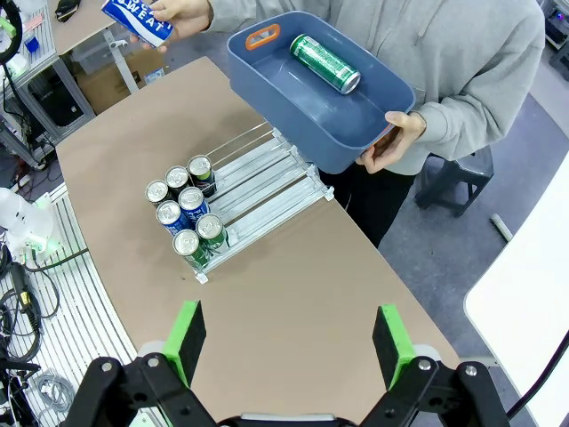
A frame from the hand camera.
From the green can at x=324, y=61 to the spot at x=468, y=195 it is 1.56 m.
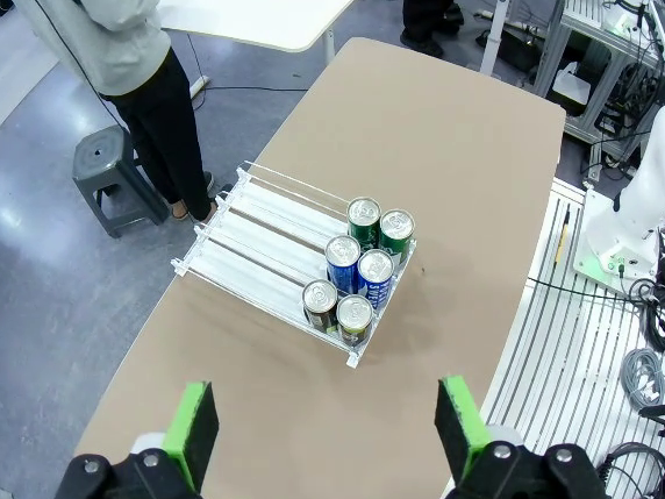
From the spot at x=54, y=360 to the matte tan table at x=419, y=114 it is 1.81 m.
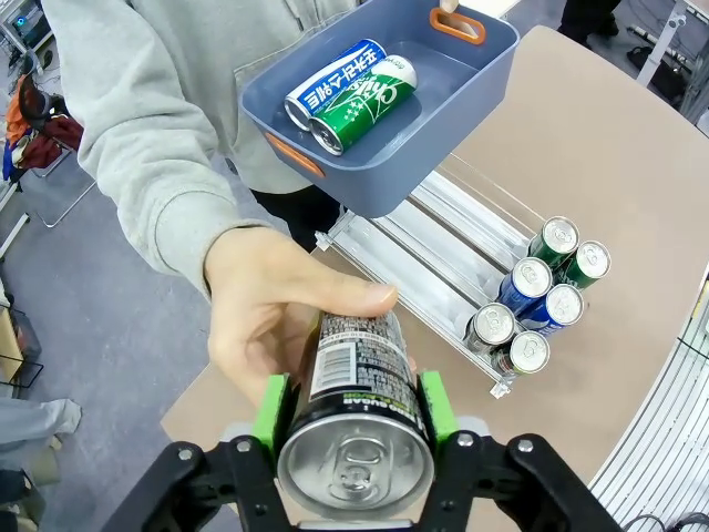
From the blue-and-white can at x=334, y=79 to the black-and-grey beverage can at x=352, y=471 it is 0.40 m.
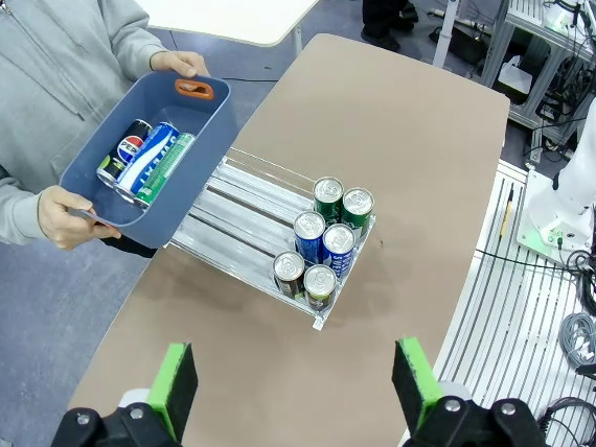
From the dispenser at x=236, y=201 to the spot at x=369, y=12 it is 1.92 m.
